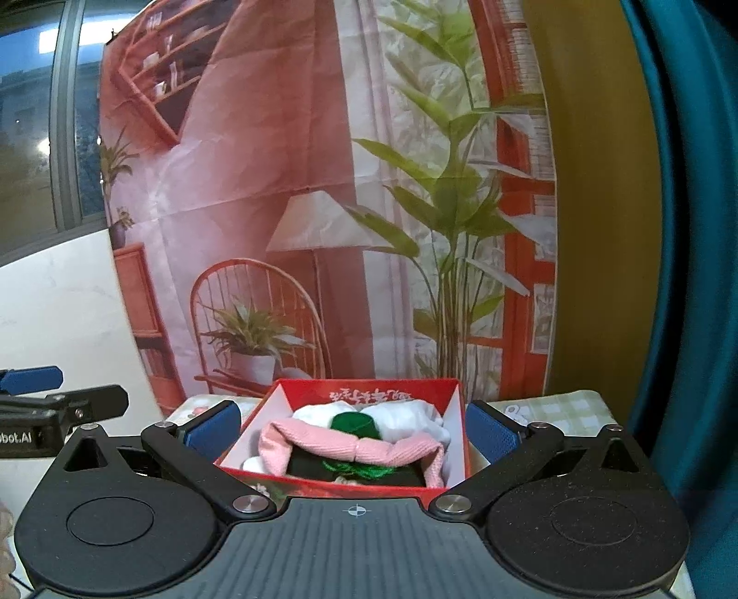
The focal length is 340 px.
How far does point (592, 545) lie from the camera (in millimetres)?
37

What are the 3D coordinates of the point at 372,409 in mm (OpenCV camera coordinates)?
(31, 132, 511)

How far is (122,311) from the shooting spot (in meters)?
1.108

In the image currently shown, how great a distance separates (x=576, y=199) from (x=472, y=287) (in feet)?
0.943

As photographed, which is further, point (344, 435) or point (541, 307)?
point (541, 307)

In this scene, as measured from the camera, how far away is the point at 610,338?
1.976 ft

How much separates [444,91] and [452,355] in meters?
0.550

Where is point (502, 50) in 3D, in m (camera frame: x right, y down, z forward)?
(0.292, -0.528, 0.464)

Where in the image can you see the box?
(369,491)

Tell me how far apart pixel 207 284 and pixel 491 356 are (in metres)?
0.732

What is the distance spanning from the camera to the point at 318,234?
2.382 feet

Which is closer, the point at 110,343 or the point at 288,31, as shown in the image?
the point at 288,31

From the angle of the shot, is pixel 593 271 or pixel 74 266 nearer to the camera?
pixel 593 271

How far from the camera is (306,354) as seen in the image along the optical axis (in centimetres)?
84.9

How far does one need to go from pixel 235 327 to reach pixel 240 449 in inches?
19.67

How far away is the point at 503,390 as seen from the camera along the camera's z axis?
71.2 centimetres

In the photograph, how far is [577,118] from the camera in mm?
474

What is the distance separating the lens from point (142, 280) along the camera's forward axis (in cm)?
95.4
